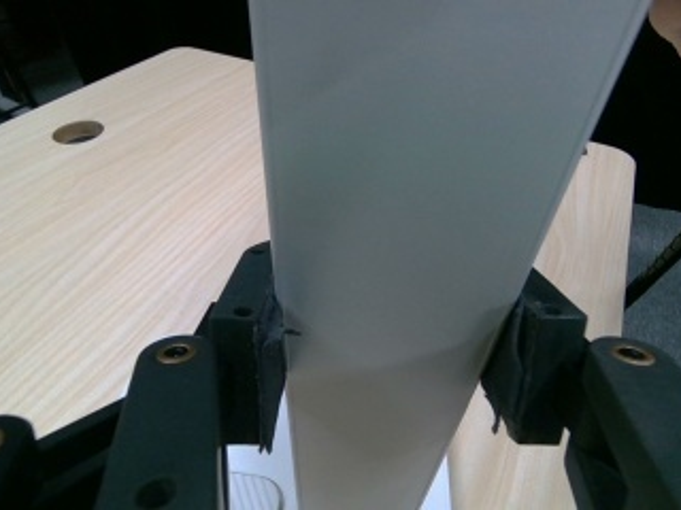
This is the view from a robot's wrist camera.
Q1. Which of the spot at pixel (341, 372) and the spot at pixel (118, 285) is at the front, depth-wise?
A1. the spot at pixel (341, 372)

Q2. distance from the spot at pixel (118, 285) to the spot at pixel (490, 196)? I need it in inches.
A2. about 12.1 inches

Q3. Nearer to camera: the spot at pixel (175, 434), or the spot at pixel (496, 268)?
A3. the spot at pixel (175, 434)

Q4. For this image, is the spot at pixel (92, 438) less than 5 inches away from the camera?
A4. yes

Q5. In this picture, how far from the camera is the spot at pixel (430, 219)? I need it in inches.
A5. about 2.8 inches

Q6. distance from camera to the spot at pixel (490, 196)? I need it in inches.
A6. about 2.7 inches

